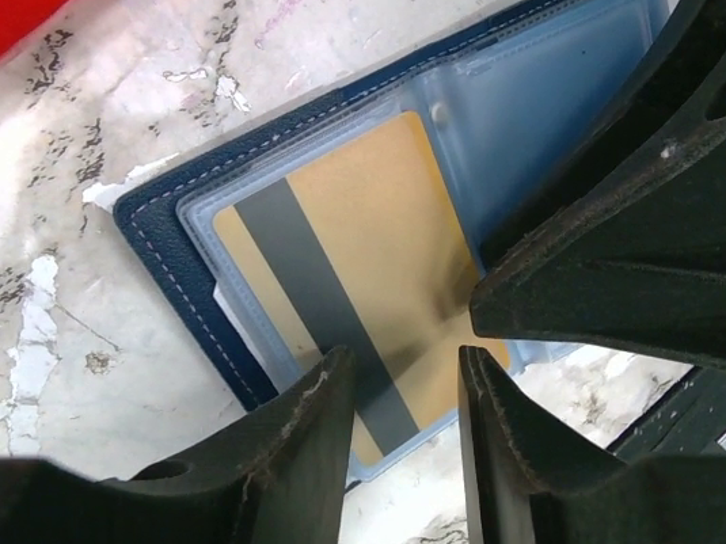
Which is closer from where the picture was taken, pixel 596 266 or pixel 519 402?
pixel 519 402

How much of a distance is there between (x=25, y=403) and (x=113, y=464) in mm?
25

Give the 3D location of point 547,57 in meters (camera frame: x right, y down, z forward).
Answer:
(0.047, -0.055, 0.147)

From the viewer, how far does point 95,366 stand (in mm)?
143

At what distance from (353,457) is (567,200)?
0.091m

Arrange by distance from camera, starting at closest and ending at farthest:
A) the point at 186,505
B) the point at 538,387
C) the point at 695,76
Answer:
the point at 186,505 → the point at 695,76 → the point at 538,387

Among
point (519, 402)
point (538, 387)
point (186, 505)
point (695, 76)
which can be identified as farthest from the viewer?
point (538, 387)

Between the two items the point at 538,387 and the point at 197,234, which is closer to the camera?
the point at 197,234

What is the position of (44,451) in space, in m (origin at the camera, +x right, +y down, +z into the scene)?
(-0.073, 0.041, 0.144)

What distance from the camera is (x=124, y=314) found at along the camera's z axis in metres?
0.142

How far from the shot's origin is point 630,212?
116 mm

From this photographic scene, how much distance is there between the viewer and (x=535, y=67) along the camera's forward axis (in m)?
0.147

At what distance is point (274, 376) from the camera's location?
0.149 m

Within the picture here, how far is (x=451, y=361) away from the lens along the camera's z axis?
166 millimetres

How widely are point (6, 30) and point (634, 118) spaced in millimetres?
123

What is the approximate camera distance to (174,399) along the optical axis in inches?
5.96

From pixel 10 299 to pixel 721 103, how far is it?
14.4cm

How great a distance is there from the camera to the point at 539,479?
6.4cm

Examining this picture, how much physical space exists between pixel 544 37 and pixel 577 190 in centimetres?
4.0

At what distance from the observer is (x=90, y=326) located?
0.140 meters

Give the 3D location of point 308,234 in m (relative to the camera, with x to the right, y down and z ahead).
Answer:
(-0.012, -0.009, 0.139)
